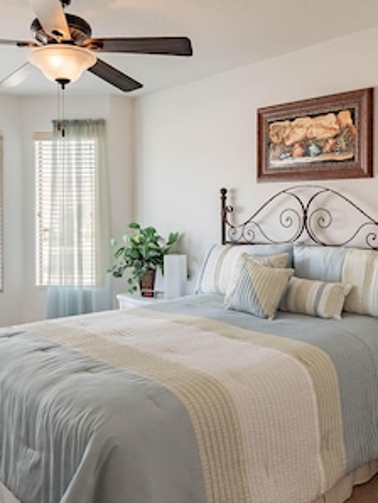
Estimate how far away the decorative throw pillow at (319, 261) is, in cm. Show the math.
Edges: (292, 260), (343, 265)
True size ≈ 33.1 cm
Size in pixels = √((343 − 292)² + (265 − 260)²) = 51 px
Focal length ≈ 500 px
Distance = focal length × true size / size in pixels = 500 × 33.1 / 51 = 324.5 cm
